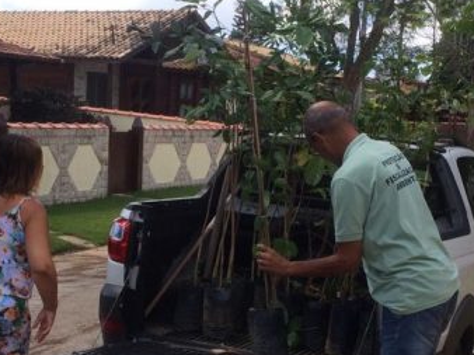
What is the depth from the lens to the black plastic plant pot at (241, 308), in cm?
525.4
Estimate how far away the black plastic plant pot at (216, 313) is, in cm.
518.8
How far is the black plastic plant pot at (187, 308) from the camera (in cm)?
536.3
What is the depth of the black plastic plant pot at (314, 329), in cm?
501.2
